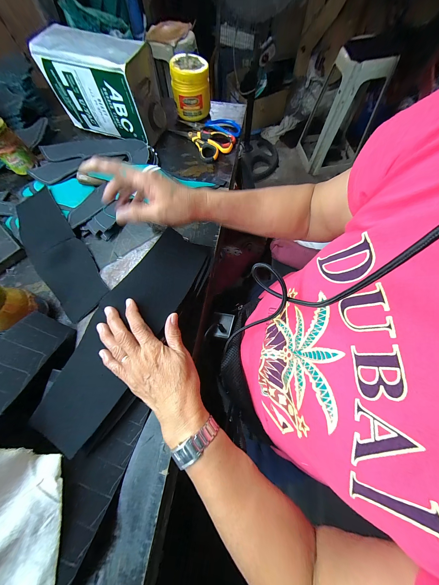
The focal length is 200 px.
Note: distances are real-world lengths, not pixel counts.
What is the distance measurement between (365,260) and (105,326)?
308 millimetres

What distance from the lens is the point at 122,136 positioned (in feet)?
1.714

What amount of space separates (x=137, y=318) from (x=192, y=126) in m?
0.558

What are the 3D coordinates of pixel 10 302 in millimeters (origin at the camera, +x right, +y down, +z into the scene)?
(-317, 15, 308)

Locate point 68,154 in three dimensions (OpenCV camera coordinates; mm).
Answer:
(-368, -335, 494)

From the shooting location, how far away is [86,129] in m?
0.547

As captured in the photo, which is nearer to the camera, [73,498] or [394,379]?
[394,379]

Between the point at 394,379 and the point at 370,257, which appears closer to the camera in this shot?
the point at 394,379

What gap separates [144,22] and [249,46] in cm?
76.8

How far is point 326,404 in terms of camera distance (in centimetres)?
17.7

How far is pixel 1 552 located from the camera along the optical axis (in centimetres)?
19.4

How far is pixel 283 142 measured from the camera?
1590mm

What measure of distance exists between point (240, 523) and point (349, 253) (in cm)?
27.9

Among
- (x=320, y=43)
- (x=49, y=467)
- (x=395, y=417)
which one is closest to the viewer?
(x=395, y=417)

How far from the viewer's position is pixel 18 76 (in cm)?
52.3

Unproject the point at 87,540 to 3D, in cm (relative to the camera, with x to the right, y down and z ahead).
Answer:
(-15.3, 28.7, 23.5)

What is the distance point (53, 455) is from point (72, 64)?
0.694m

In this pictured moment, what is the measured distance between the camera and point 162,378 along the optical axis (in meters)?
0.245

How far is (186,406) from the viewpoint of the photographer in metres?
0.234

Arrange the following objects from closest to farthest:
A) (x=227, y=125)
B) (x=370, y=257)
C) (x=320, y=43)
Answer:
(x=370, y=257) → (x=227, y=125) → (x=320, y=43)

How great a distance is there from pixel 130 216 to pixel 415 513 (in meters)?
0.379

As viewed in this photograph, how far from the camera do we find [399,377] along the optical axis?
0.475 ft

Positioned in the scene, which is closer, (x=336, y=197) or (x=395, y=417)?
(x=395, y=417)
